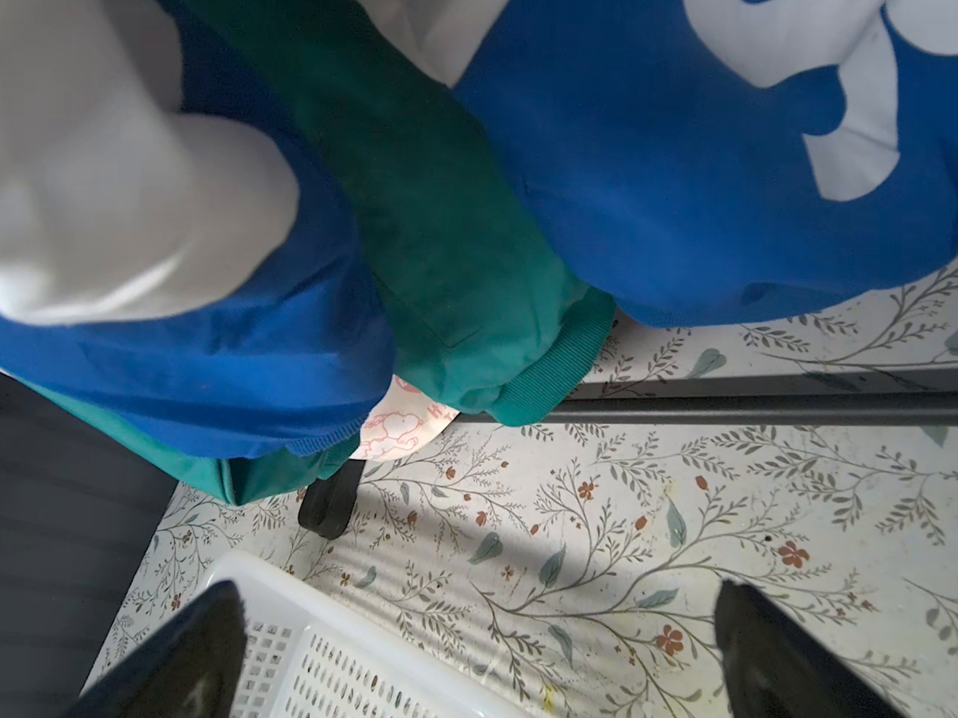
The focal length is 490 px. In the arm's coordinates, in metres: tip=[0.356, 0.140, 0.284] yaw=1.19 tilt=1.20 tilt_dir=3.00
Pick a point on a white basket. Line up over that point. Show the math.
White basket: at (348, 700)
Spot straight below the gripper: (732, 701)
Gap right in the picture ≈ -0.296 m
Gap up in the picture ≈ 0.007 m
Picture right, in the arm's axes = (cos(yaw), sin(yaw)) = (cos(1.19), sin(1.19)) = (0.372, 0.928)
Picture up, in the arm's axes = (-sin(yaw), cos(yaw)) = (-0.928, 0.372)
Move = gap right × picture right + gap up × picture up = -0.296 × (0.372, 0.928) + 0.007 × (-0.928, 0.372) = (-0.117, -0.272) m
New position = tip + move = (0.356, 0.140) + (-0.117, -0.272) = (0.239, -0.132) m
Length of the move = √((-0.117)² + (-0.272)²) = 0.296 m
Lined up before the move (within 0.02 m)? 0.296 ≥ 0.02, so no
